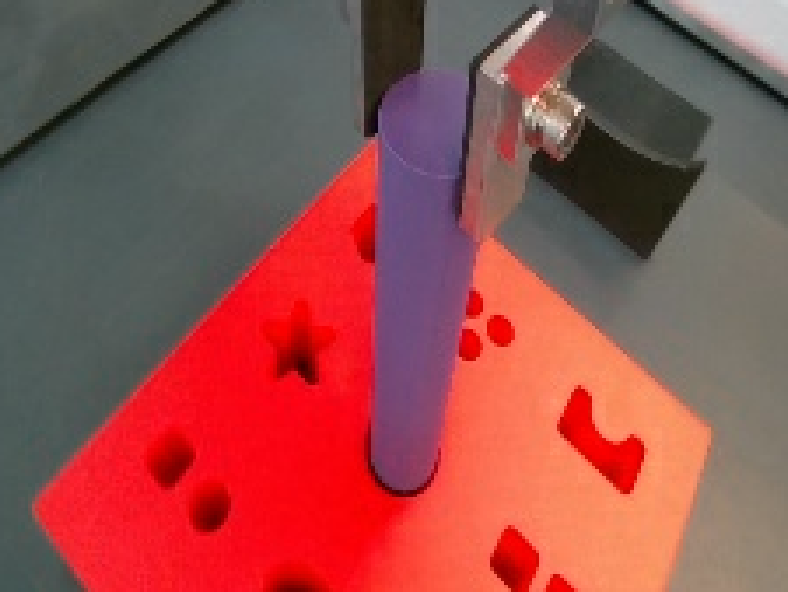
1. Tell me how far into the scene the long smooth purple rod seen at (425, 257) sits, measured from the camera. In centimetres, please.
15.6 centimetres
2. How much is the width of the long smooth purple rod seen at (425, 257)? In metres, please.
0.029 metres
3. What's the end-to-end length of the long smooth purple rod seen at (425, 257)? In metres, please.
0.148 metres
